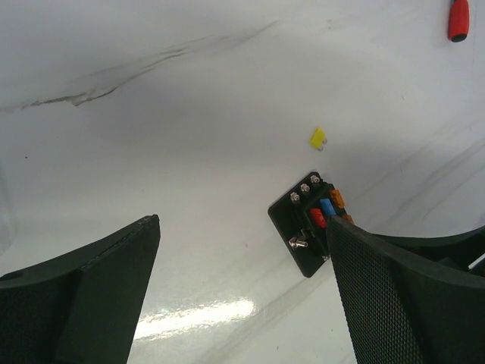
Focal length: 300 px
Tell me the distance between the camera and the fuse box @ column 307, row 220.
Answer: 27.7 cm
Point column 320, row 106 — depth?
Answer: 31.0 cm
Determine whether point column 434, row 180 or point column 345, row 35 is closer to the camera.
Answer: point column 345, row 35
